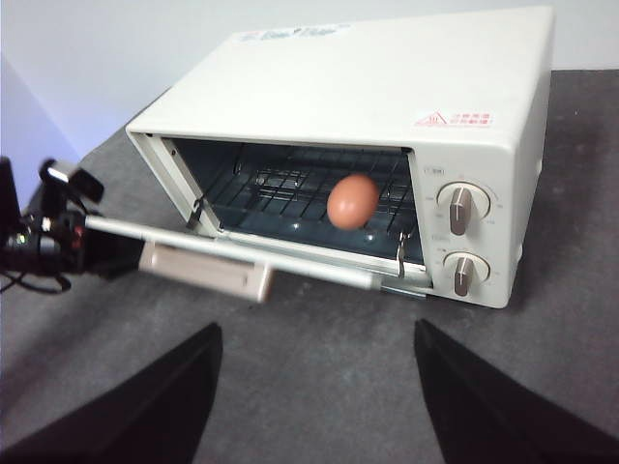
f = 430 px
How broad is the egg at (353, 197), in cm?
~5.4 cm
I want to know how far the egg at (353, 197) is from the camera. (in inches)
~15.4 in
